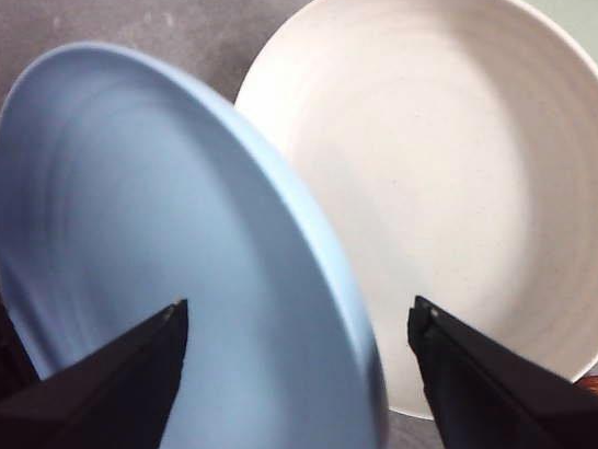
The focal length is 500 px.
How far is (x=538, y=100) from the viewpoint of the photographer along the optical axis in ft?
0.634

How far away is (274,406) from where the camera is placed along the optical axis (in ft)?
0.551

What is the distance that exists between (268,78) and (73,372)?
7.34 inches

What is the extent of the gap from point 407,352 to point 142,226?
14.5cm

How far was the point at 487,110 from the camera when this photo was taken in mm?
211

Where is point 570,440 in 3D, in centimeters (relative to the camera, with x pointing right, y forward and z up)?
(3.8, 7.0, -3.0)

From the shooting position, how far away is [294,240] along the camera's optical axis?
5.35 inches

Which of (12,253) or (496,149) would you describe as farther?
(12,253)

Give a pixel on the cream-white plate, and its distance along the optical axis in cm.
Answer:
(457, 170), 22.6 cm

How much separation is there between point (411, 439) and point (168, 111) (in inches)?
9.60

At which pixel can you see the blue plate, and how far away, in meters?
(177,268), 0.187 meters

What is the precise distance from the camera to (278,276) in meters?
0.152

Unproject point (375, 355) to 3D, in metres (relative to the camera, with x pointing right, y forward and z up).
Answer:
(0.019, 0.128, -0.033)

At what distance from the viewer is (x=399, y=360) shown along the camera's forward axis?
255mm

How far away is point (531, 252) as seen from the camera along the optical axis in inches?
8.29

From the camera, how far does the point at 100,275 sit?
216 mm

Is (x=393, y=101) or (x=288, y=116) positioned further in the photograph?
(x=288, y=116)

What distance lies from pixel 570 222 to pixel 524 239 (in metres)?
0.021

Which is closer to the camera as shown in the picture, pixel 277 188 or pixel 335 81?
pixel 277 188
